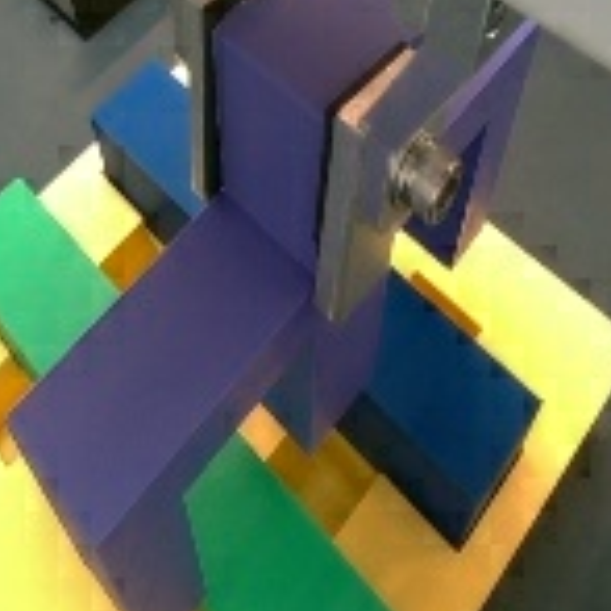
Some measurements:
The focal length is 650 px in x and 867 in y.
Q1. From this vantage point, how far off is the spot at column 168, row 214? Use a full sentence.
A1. The range from the camera to the spot at column 168, row 214 is 27.1 centimeters.

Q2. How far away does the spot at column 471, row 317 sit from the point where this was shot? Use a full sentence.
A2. From the look of it, the spot at column 471, row 317 is 26.5 centimeters from the camera.

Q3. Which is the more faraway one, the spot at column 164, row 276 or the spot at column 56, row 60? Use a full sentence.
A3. Looking at the spot at column 164, row 276 and the spot at column 56, row 60, the one further back is the spot at column 56, row 60.

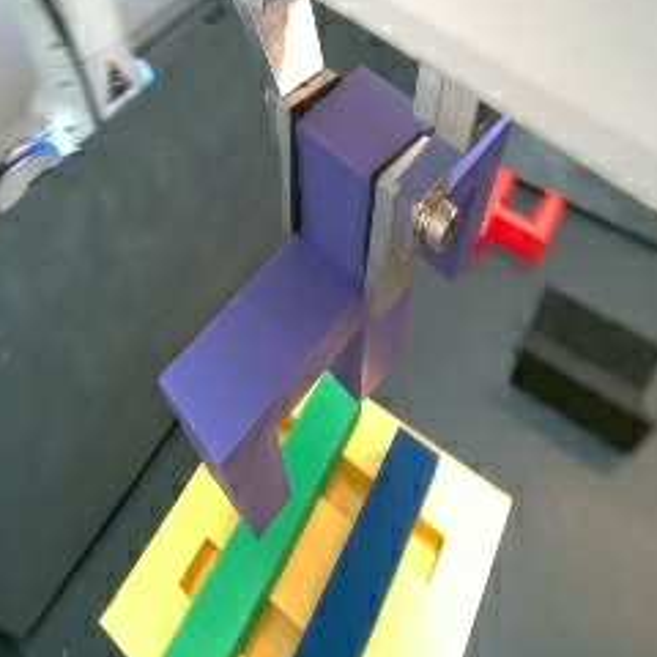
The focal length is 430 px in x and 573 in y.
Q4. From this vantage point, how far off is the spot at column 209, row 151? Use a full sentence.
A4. The range from the camera to the spot at column 209, row 151 is 46.6 centimeters.

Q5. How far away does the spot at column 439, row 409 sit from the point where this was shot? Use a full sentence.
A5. From the look of it, the spot at column 439, row 409 is 44.2 centimeters from the camera.

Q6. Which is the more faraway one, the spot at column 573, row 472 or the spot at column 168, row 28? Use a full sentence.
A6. Looking at the spot at column 573, row 472 and the spot at column 168, row 28, the one further back is the spot at column 168, row 28.

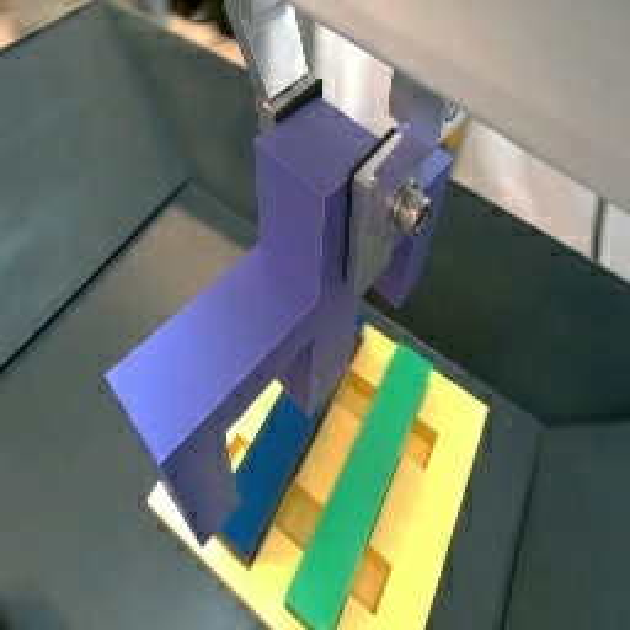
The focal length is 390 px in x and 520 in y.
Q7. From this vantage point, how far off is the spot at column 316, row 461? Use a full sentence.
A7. The range from the camera to the spot at column 316, row 461 is 34.6 centimeters.

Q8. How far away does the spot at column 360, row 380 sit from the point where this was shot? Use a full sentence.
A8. From the look of it, the spot at column 360, row 380 is 38.9 centimeters from the camera.

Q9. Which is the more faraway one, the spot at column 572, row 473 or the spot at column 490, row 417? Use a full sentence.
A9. Looking at the spot at column 572, row 473 and the spot at column 490, row 417, the one further back is the spot at column 490, row 417.

